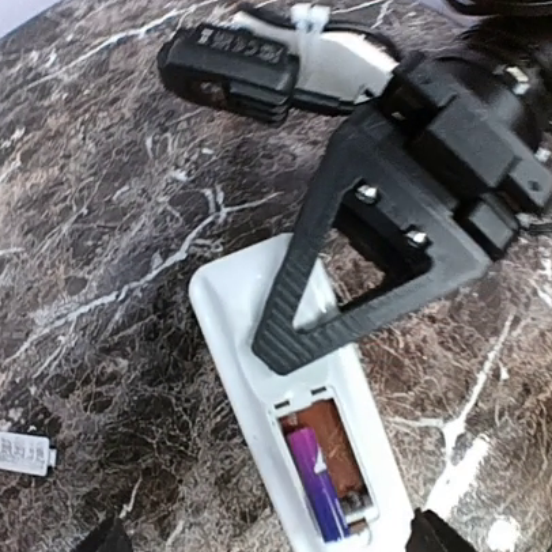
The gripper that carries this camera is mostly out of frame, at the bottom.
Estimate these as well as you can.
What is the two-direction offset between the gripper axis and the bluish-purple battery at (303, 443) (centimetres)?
1.2 cm right and 2.5 cm down

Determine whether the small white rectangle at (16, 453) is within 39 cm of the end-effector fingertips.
Yes

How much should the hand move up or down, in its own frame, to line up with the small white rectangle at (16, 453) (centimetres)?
10.7 cm down

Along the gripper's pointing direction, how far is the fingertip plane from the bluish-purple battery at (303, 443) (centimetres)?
6.0 cm

